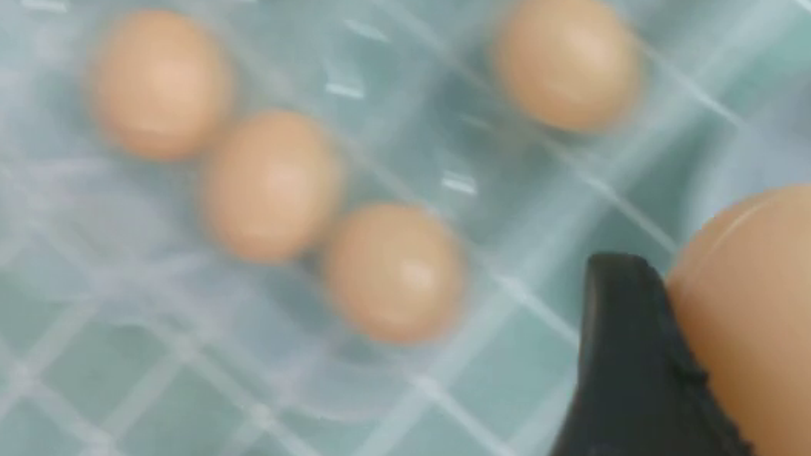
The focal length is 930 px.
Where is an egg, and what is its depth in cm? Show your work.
Pixel: (162, 73)
Edges: (121, 148), (199, 26)
Apparent size = √((199 - 121)² + (148 - 26)²) = 145 px
Physical size ≈ 4.9 cm
Depth = focal length × physical size / apparent size = 930 × 4.9 / 145 = 31.4 cm
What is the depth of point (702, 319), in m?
0.104
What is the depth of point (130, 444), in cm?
34.6
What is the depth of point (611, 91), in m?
0.294
